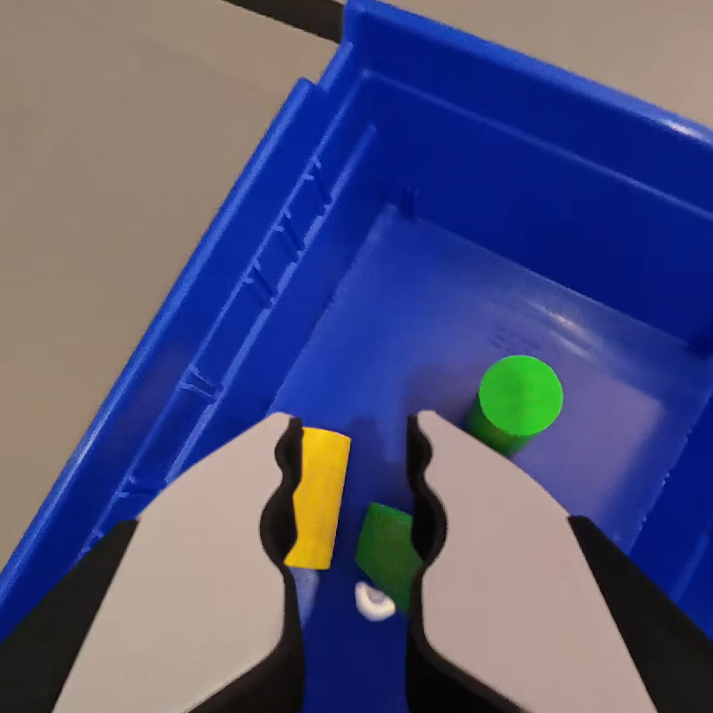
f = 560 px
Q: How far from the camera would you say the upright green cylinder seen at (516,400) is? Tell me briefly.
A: Around 20.8 centimetres.
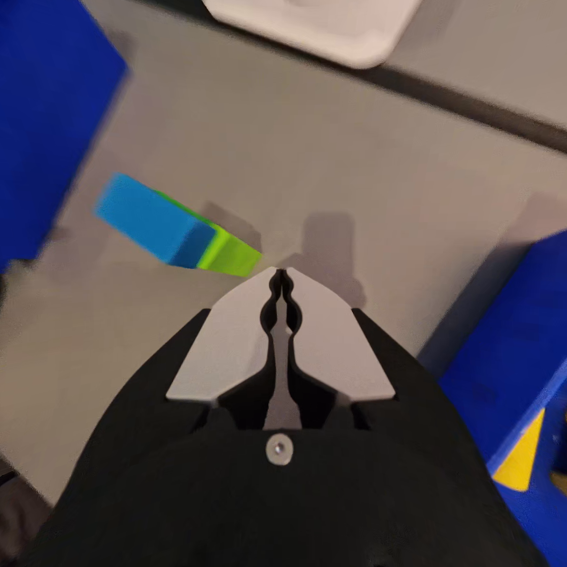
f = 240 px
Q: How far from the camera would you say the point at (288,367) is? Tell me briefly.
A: Around 8.0 centimetres.
